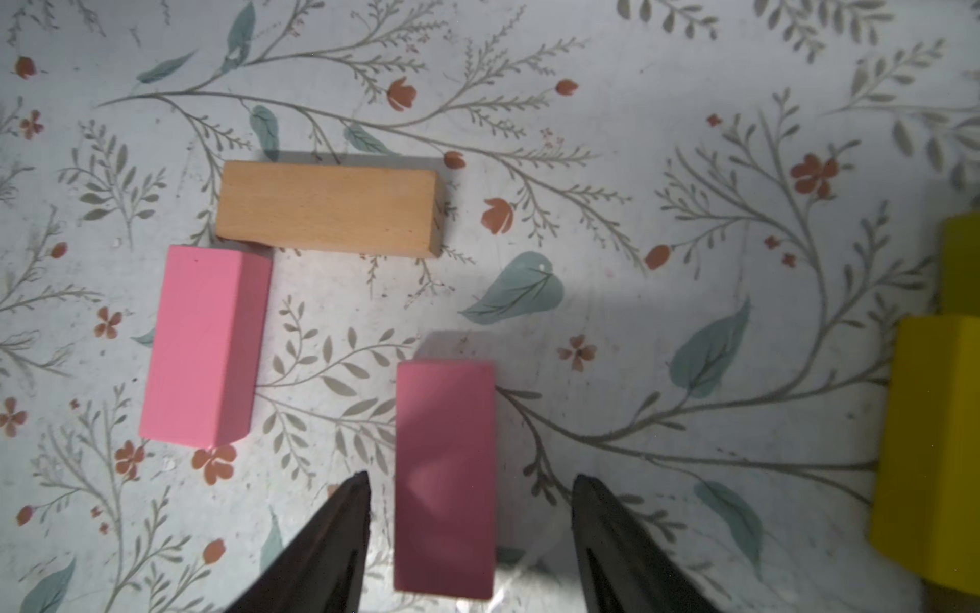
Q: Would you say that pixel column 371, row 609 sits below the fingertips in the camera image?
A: Yes
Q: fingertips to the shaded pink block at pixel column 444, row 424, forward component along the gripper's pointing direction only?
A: About 0.7 cm
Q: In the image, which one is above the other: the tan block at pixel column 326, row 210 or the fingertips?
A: The tan block at pixel column 326, row 210
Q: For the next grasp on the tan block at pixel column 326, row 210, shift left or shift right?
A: Left
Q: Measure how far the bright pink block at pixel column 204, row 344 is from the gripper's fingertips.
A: About 9.7 cm
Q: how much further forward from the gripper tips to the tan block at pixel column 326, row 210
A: About 4.8 cm
